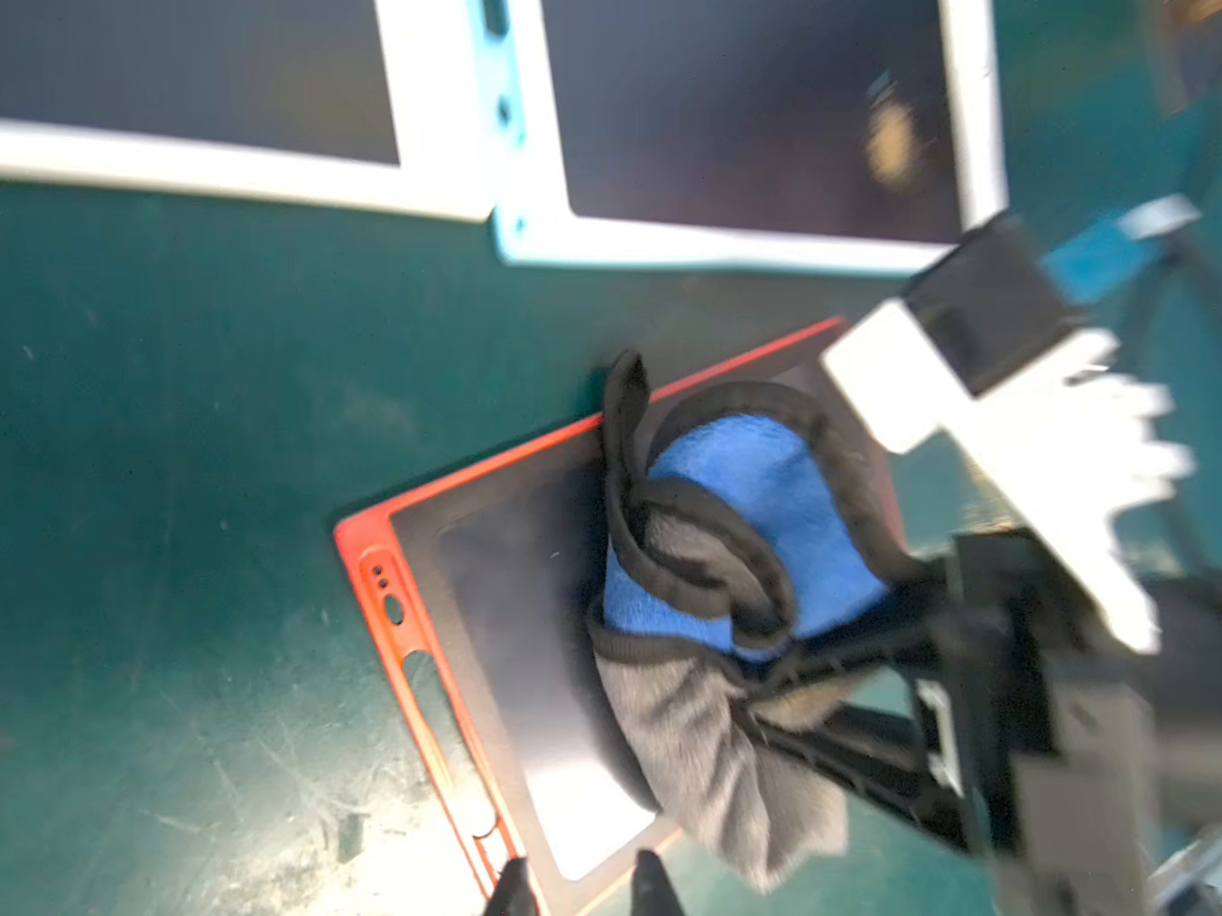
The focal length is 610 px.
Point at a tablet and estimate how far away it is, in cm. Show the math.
Pixel: (475, 559)
Endpoints: (463, 470), (621, 884)
Size in the image = √((621 − 463)² + (884 − 470)²) = 443 px
Physical size ≈ 14.1 cm
Distance from the camera = focal length × physical size / size in the image = 610 × 14.1 / 443 = 19.4 cm
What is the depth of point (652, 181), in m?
0.211
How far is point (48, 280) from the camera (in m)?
0.139
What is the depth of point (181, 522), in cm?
15.1
